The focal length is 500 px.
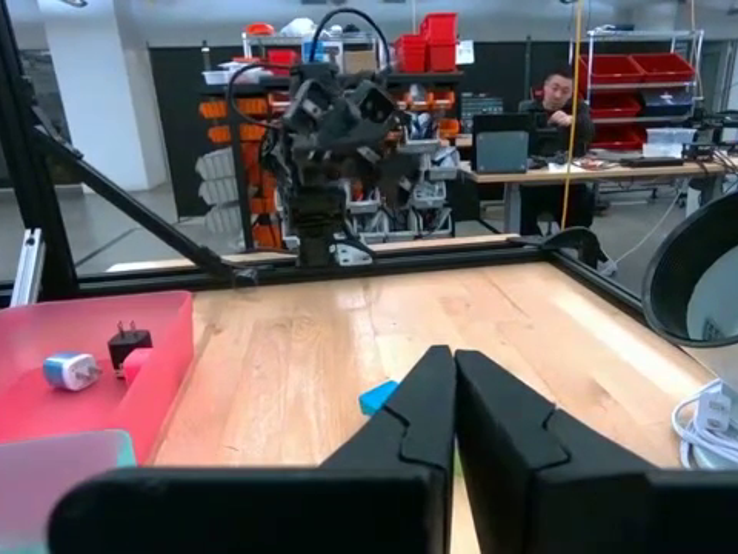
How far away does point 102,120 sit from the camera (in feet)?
14.95

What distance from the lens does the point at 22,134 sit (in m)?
0.65

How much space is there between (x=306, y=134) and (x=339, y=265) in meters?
0.25

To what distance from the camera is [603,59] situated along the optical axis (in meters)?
4.10

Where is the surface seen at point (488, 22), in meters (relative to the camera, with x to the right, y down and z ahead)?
(1.092, -2.325, 4.468)

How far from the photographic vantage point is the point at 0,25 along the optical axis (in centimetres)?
62.0

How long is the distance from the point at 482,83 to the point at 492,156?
2528 millimetres

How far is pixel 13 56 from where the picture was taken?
2.074ft

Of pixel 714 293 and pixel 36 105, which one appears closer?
pixel 714 293

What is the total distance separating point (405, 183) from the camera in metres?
0.62

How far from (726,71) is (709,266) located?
550.1 centimetres

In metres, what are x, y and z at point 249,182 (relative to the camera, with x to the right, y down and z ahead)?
(-0.621, -0.497, 2.661)

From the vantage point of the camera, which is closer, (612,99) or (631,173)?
(631,173)

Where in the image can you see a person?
[561,94]

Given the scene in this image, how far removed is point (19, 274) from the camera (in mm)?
655

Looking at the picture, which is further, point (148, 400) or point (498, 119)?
point (498, 119)

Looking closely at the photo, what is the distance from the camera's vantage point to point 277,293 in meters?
0.71

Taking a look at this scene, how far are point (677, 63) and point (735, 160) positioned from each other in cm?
234.3
